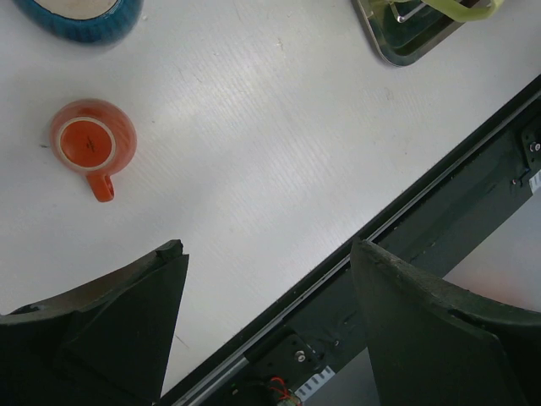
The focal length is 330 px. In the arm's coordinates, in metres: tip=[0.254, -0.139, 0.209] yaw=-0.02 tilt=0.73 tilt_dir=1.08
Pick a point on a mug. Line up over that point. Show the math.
Mug: pixel (93, 135)
Where the gripper would land: (198, 180)
Offset right in the image ~ -0.080 m
Offset up in the image ~ 0.046 m
Image right, in the arm's axes = (cos(yaw), sin(yaw)) = (cos(-0.02), sin(-0.02)) = (1.000, -0.020)
Image up, in the arm's axes = (-sin(yaw), cos(yaw)) = (0.020, 1.000)
Move = offset right * image right + offset up * image up = -0.080 * (1.000, -0.020) + 0.046 * (0.020, 1.000) = (-0.079, 0.048) m
Goal = tip + move = (0.254, -0.139) + (-0.079, 0.048) = (0.175, -0.091) m
Distance to move = sqrt((-0.079)**2 + 0.048**2) = 0.092 m
Lined up before the move (within 0.02 m)? 0.092 >= 0.02, so no
